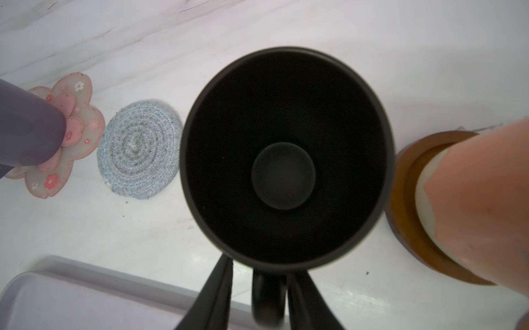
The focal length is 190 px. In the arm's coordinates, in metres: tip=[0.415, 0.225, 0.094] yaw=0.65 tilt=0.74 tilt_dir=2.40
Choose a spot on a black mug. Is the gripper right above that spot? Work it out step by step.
Black mug: pixel (283, 159)
Where the gripper would land: (259, 263)
Error right in the image ≈ 0.012 m
Error up in the image ≈ 0.067 m
Image right, in the arm's axes = (cos(yaw), sin(yaw)) = (cos(0.65), sin(0.65)) = (0.796, 0.605)
Image up, in the arm's axes = (-sin(yaw), cos(yaw)) = (-0.605, 0.796)
Move = error right * image right + error up * image up = 0.012 * (0.796, 0.605) + 0.067 * (-0.605, 0.796) = (-0.031, 0.061) m
Goal = tip + move = (0.415, 0.225) + (-0.031, 0.061) = (0.384, 0.286) m
Distance to move = sqrt((-0.031)^2 + 0.061^2) = 0.068 m
Lined up (within 0.02 m)? 0.068 >= 0.02, so no
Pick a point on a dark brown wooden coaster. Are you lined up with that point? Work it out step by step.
Dark brown wooden coaster: pixel (401, 205)
Where the gripper would land: (259, 263)
Error right in the image ≈ 0.106 m
Error up in the image ≈ 0.030 m
Image right, in the arm's axes = (cos(yaw), sin(yaw)) = (cos(0.65), sin(0.65)) = (0.796, 0.605)
Image up, in the arm's axes = (-sin(yaw), cos(yaw)) = (-0.605, 0.796)
Move = error right * image right + error up * image up = 0.106 * (0.796, 0.605) + 0.030 * (-0.605, 0.796) = (0.066, 0.088) m
Goal = tip + move = (0.415, 0.225) + (0.066, 0.088) = (0.481, 0.313) m
Distance to move = sqrt(0.066^2 + 0.088^2) = 0.110 m
Lined up (within 0.02 m)? 0.110 >= 0.02, so no
